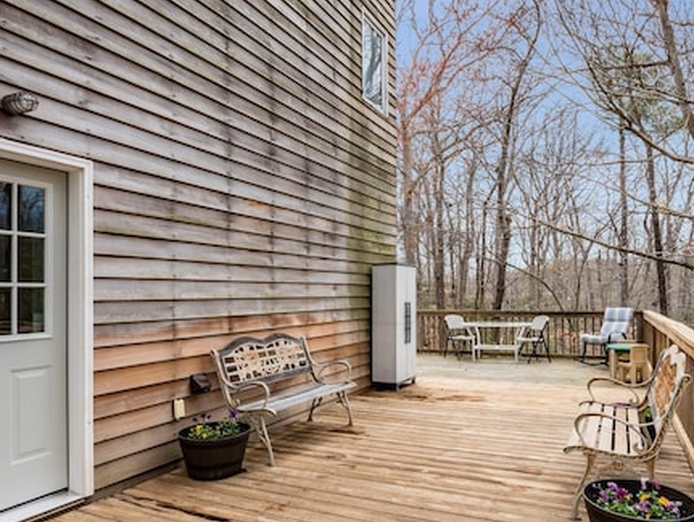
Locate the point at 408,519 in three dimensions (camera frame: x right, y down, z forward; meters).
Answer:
(0.32, 1.34, 2.70)

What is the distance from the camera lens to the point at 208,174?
4019 millimetres

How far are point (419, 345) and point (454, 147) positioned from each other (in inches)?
205

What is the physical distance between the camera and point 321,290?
5.47 metres

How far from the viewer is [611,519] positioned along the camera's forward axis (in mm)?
2078

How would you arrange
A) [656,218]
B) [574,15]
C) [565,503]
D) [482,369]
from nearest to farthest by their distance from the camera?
1. [565,503]
2. [574,15]
3. [482,369]
4. [656,218]

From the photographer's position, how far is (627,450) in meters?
2.61

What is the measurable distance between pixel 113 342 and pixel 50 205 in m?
0.82

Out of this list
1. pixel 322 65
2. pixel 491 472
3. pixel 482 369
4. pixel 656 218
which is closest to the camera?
pixel 491 472

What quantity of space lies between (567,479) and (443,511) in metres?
0.98

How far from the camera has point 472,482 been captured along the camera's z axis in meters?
3.20

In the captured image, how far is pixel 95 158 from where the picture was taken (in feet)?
10.5

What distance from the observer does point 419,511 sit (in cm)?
279

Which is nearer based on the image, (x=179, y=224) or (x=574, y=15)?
(x=179, y=224)

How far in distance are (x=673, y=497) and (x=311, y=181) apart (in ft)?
13.2

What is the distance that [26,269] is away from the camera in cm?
298

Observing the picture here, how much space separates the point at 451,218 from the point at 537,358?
520 centimetres

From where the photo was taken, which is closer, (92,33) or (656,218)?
(92,33)

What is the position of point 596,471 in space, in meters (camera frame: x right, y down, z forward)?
(1.64, 1.38, 3.34)

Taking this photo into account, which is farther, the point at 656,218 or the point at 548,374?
the point at 656,218

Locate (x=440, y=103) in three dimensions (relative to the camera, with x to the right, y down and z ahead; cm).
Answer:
(221, -366, 1271)

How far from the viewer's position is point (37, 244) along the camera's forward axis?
3.02 metres

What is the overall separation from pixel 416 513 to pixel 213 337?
1980 millimetres
